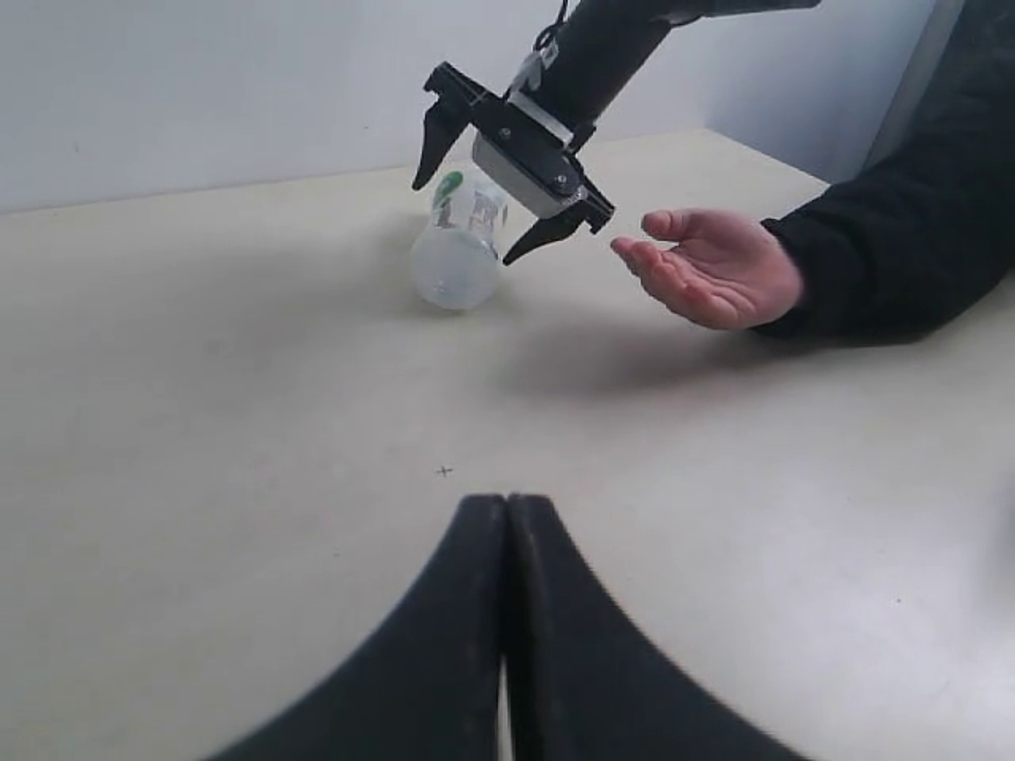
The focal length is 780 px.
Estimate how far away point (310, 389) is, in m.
0.470
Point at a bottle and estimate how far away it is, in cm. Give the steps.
Pixel: (457, 263)
Endpoints: (419, 234), (496, 242)
Span in pixels = √((496 - 419)² + (242 - 234)²) = 77 px
Physical span ≈ 5.4 cm
Depth = focal length × physical span / span in pixels = 780 × 5.4 / 77 = 54.7 cm
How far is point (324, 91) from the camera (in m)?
0.682
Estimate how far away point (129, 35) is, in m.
0.570
